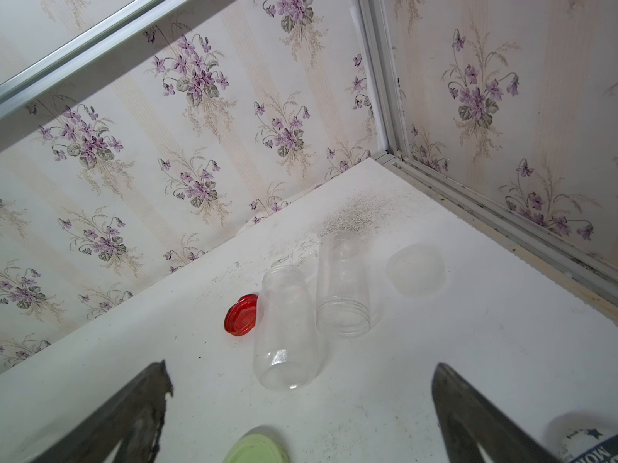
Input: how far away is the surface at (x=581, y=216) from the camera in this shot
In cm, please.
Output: 32.6
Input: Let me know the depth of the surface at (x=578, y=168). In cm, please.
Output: 30.5
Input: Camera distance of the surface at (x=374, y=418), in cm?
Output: 25.5
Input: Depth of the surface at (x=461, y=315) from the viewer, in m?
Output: 0.290
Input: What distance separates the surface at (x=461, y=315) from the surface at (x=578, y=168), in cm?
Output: 20.5
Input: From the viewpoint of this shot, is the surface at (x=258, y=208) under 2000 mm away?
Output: Yes.
